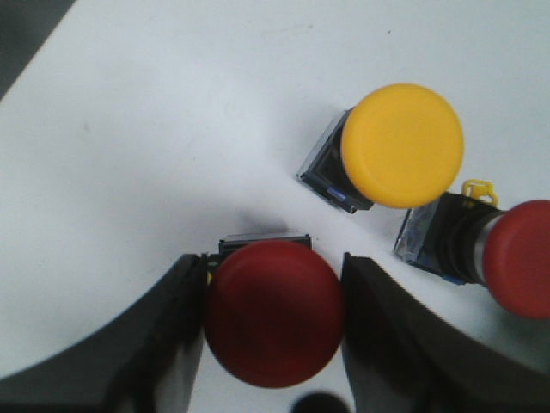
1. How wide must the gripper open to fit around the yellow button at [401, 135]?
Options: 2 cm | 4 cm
4 cm
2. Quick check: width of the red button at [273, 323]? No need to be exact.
4 cm
